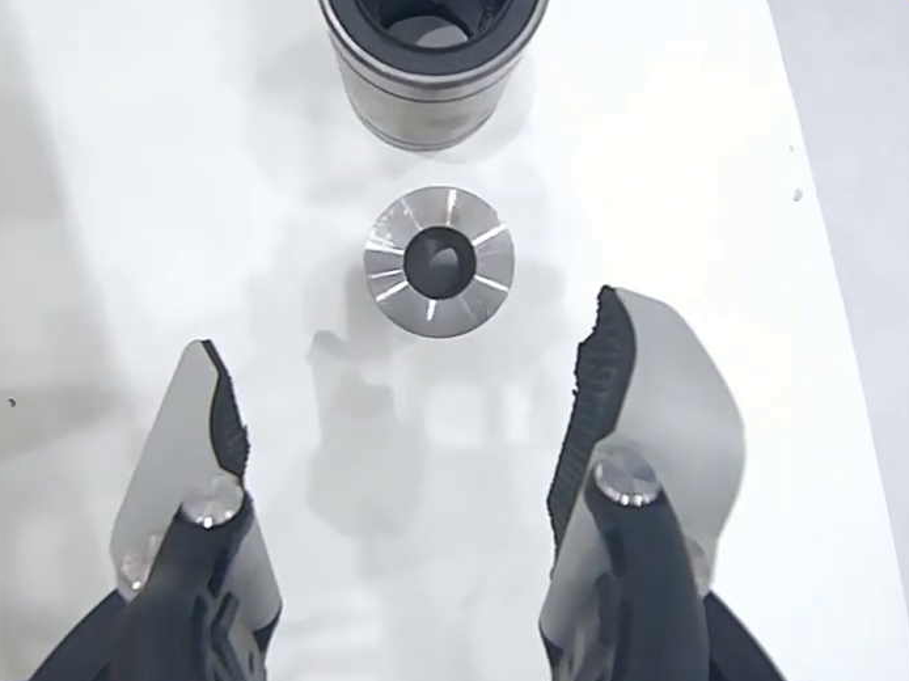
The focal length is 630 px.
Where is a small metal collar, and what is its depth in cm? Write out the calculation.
Position in the image: (439, 263)
Edge pixels: (438, 186), (438, 337)
Span in the image = 337 - 186 = 151 px
Actual span ≈ 3.7 cm
Distance from the camera = focal length * actual span / span in the image = 630 * 3.7 / 151 = 15.4 cm
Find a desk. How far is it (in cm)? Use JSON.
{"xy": [9, 70], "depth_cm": 19.7}
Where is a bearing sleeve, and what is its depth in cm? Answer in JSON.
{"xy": [432, 18], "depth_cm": 19.7}
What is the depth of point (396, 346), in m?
0.207
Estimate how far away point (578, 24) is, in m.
0.197
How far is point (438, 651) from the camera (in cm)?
21.7
